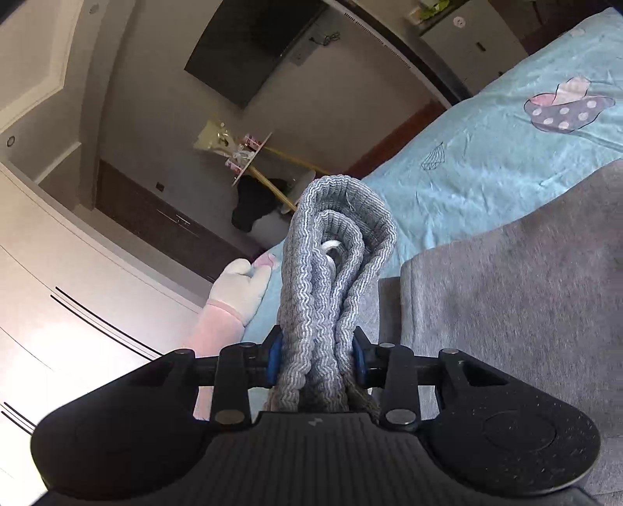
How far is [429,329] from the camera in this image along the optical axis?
10.37 inches

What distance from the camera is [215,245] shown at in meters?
3.049

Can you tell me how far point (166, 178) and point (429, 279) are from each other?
276.5cm

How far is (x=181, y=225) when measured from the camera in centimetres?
290.6

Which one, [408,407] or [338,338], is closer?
[408,407]

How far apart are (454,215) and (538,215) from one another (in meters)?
0.135

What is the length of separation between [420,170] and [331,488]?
1.648ft

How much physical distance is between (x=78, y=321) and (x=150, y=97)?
1.714 meters

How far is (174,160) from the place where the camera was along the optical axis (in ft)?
7.318

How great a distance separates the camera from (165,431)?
48 mm

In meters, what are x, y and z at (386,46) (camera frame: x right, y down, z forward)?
(0.349, -1.081, 1.115)

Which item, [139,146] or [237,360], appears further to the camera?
[139,146]

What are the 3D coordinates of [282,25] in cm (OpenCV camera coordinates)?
(-19.0, -135.9, 123.4)

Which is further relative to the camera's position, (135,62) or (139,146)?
(139,146)

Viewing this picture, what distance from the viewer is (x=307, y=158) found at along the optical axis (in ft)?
6.527

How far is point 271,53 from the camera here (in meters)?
1.384

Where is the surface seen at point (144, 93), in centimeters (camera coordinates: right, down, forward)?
(-135.0, -135.6, 171.7)

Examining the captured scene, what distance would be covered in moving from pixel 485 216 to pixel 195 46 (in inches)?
79.09

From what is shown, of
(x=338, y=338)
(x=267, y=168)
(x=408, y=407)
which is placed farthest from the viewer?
(x=267, y=168)

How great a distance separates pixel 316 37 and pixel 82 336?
85.95 inches

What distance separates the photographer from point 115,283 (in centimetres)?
148.9

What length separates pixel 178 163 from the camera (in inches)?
88.74

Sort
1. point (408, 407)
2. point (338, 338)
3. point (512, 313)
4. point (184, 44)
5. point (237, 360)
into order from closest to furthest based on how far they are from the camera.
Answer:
point (408, 407) < point (237, 360) < point (338, 338) < point (512, 313) < point (184, 44)
